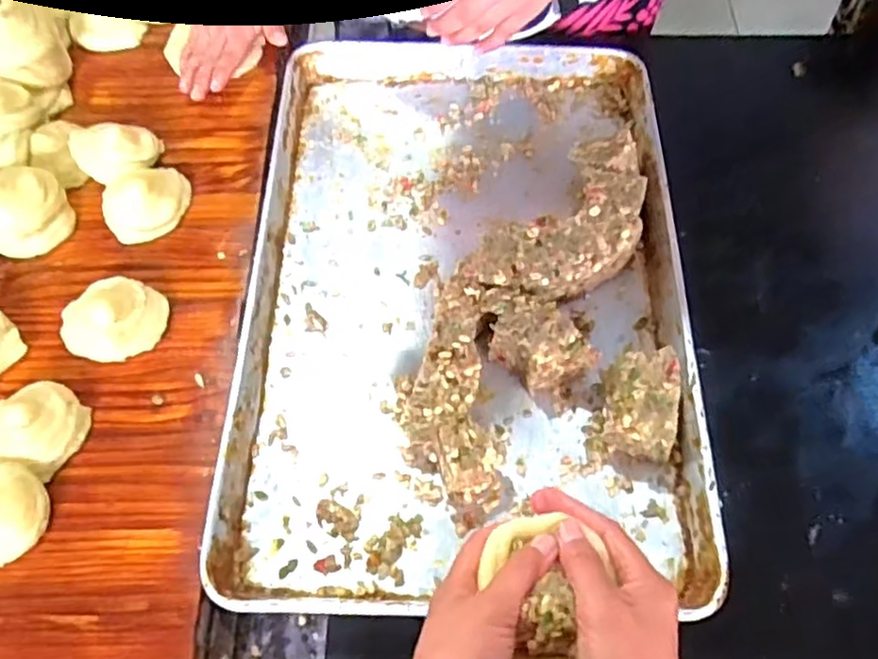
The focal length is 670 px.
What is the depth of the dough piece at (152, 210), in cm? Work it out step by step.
Opposite edges: (101, 201), (191, 201)
True span ~ 8.9 cm
Span in the image = 191 - 101 = 90 px
Depth = focal length * true span / span in the image = 670 * 8.9 / 90 = 66.3 cm
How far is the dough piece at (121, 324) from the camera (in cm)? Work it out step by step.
Opposite edges: (61, 317), (169, 317)
True span ~ 9.8 cm
Span in the image = 169 - 61 = 108 px
Depth = focal length * true span / span in the image = 670 * 9.8 / 108 = 60.8 cm
